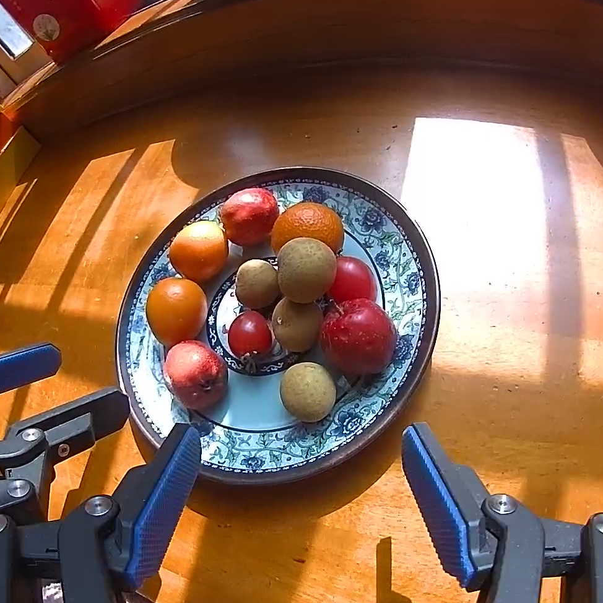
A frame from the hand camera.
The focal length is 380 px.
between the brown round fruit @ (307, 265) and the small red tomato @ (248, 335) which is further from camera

the small red tomato

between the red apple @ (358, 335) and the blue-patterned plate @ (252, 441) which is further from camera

the blue-patterned plate

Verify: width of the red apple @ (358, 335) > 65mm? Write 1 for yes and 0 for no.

0

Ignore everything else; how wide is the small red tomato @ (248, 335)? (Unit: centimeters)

2.1cm

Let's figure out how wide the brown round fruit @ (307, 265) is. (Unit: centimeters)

2.4cm

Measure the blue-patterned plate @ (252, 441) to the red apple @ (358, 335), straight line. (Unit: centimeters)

7.2cm

